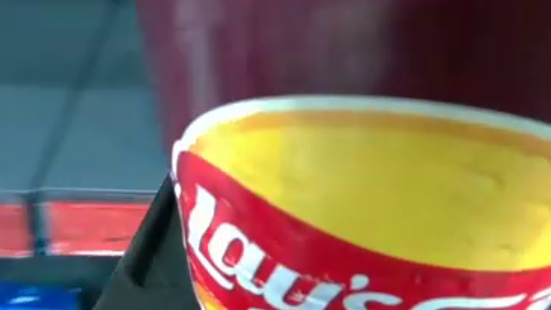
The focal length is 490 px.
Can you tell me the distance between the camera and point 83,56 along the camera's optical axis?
1.400ft

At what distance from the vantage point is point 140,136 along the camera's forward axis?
36.9 centimetres

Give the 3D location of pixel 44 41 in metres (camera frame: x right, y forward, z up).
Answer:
(-0.205, 0.439, 0.101)

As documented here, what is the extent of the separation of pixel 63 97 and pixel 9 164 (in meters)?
0.072

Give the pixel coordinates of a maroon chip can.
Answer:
(402, 229)

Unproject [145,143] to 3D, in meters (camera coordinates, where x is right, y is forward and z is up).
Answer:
(-0.095, 0.364, 0.008)

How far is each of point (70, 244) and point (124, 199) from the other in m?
0.055

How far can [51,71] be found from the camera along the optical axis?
415mm

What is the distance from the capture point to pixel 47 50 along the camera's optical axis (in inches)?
16.98

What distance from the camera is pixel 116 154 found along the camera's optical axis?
14.06 inches

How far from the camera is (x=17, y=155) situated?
355 millimetres

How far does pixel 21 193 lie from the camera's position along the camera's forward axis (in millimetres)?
336

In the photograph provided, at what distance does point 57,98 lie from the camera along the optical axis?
39.4cm
